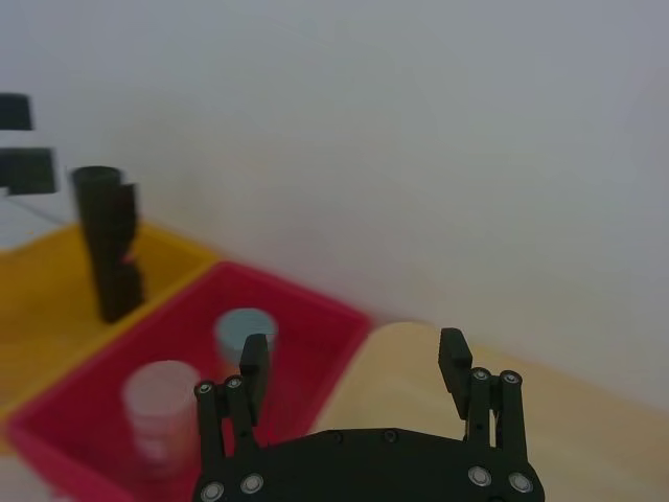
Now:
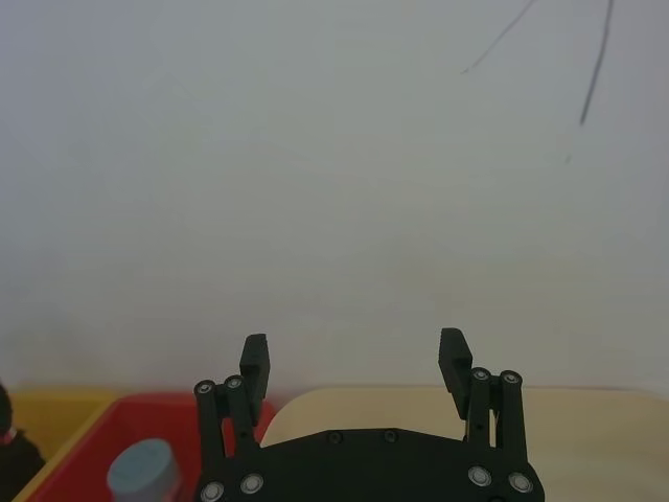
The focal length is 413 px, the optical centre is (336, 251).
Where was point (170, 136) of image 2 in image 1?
[370, 19]
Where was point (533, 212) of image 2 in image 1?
out of view
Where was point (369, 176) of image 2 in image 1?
[559, 138]
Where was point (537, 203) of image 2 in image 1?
out of view
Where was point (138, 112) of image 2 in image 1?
out of view
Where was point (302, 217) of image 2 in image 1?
[465, 153]
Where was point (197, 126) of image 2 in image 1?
[404, 18]
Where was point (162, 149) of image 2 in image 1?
[354, 29]
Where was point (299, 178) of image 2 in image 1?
[484, 113]
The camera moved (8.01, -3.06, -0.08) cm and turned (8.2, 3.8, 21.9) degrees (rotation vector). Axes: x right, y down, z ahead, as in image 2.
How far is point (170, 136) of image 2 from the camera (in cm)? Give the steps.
Match in image 1: (370, 19)
Lens distortion: small
Corrected for the turn = (370, 19) rotated by (-8.2, -3.8, -21.9) degrees = (269, 98)
Parallax in x = 269 - 170 = 99 px
Pixels from centre = 269 - 336 = -67 px
Depth = (focal length * move right - pixels from centre * move ahead) / parallax = (413 * 8.01 - (-67) * (-0.08)) / 99 = (3308.13 - 5.36) / 99 = 3302.77 / 99 = 33.4 cm
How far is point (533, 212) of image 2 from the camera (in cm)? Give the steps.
Match in image 1: out of view, so can't triangulate
Depth: about 29.9 cm
